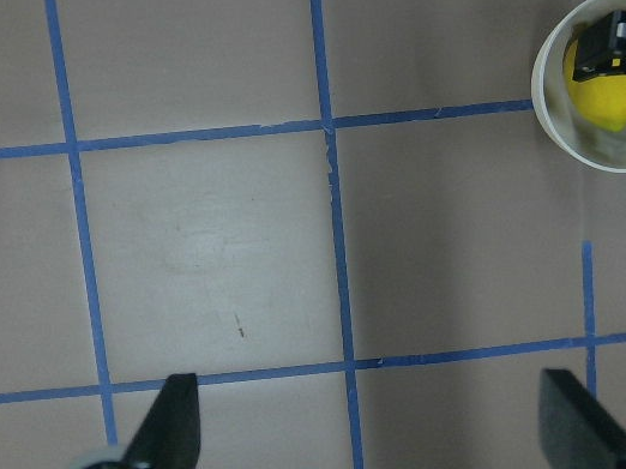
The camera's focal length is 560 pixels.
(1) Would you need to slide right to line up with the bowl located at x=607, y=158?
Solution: yes
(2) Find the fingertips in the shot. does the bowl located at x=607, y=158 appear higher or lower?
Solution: In the shot, the bowl located at x=607, y=158 appears higher than the fingertips.
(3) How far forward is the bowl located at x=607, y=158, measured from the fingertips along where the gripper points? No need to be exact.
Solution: Still 0.33 m.
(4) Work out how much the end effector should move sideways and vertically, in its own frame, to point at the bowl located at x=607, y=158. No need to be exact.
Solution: Go 0.23 m right and 0.04 m up.
